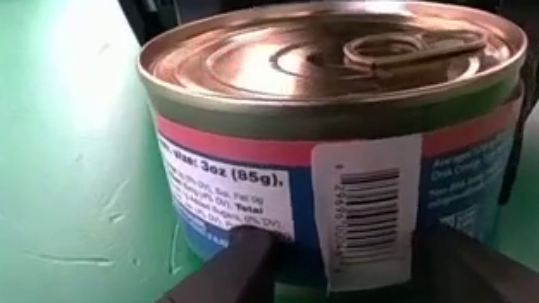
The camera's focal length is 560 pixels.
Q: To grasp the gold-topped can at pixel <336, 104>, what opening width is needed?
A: 70 mm
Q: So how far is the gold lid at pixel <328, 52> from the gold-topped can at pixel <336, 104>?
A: 38 mm
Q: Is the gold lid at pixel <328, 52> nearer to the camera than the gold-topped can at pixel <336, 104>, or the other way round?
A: The gold-topped can
